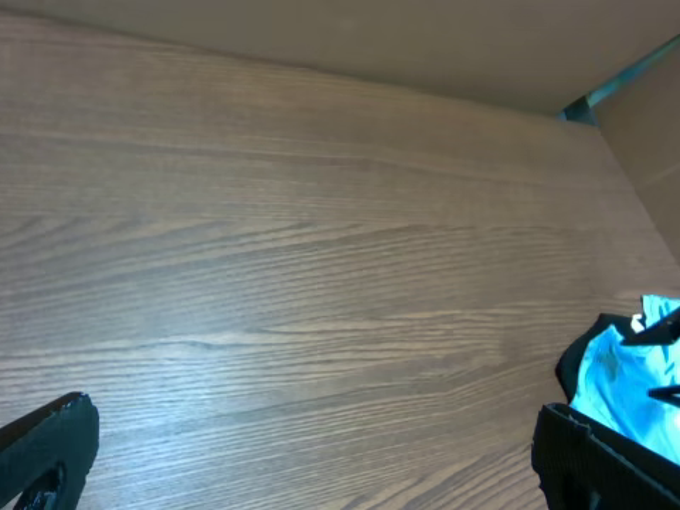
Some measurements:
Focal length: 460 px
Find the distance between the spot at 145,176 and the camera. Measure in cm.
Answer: The camera is 45.7 cm from the spot at 145,176.
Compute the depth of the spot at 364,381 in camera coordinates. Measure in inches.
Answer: Approximately 18.4 in.
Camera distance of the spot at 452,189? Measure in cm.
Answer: 68.1 cm, roughly.
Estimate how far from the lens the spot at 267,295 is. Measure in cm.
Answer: The depth is 46.1 cm.
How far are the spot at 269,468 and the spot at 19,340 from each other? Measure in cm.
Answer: About 22.5 cm.
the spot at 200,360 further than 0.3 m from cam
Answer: Yes.
